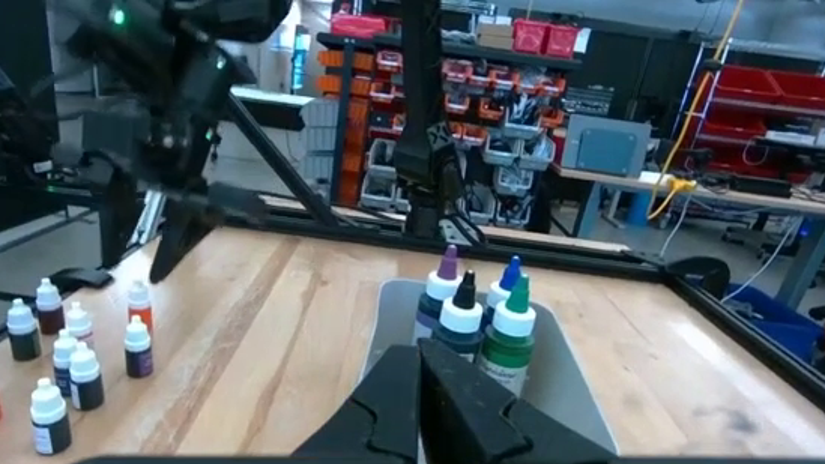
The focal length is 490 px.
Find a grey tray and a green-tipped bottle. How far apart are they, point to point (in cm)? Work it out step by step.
Grey tray: at (555, 392), depth ~ 33.1 cm
Green-tipped bottle: at (505, 355), depth ~ 33.4 cm
Difference across the image ~ 4.2 cm
Depth difference = 33.4 - 33.1 = 0.3 cm
Straight-line distance = sqrt(difference across the image**2 + depth difference**2) = sqrt(4.2**2 + 0.3**2) = 4.2 cm
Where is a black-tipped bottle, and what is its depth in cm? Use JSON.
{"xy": [459, 332], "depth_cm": 32.8}
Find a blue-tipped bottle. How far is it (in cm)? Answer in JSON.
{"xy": [502, 286], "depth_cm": 36.4}
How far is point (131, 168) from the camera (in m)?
0.372
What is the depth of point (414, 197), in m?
0.709
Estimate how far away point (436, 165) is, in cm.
66.6
